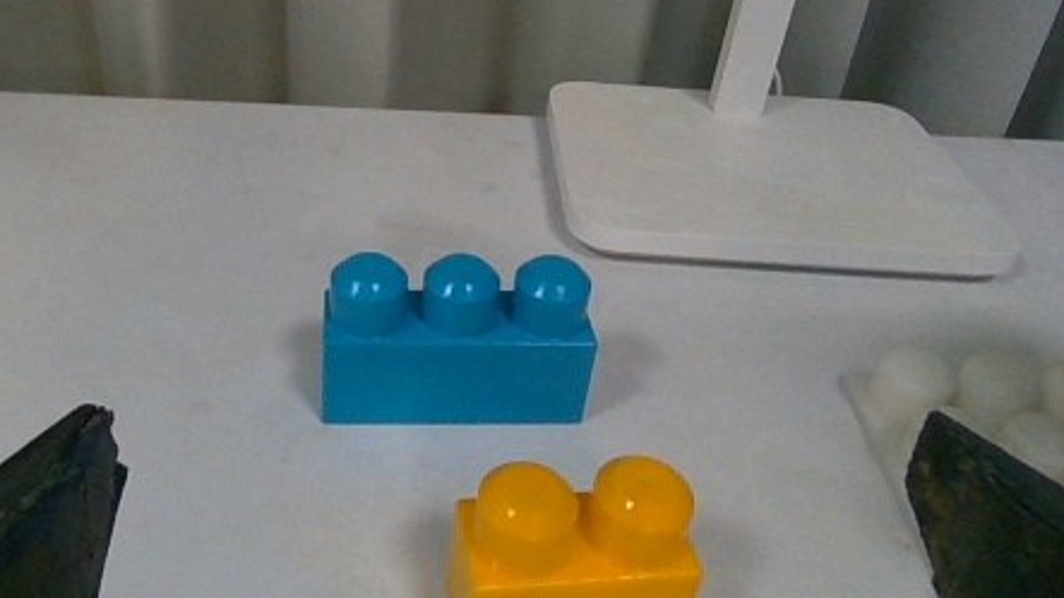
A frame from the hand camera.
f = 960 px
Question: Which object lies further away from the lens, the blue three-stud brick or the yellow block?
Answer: The blue three-stud brick, I'd say.

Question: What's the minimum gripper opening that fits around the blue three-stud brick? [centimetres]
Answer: Just about 6.4cm.

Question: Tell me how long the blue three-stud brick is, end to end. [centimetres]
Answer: Roughly 9.6cm at its longest.

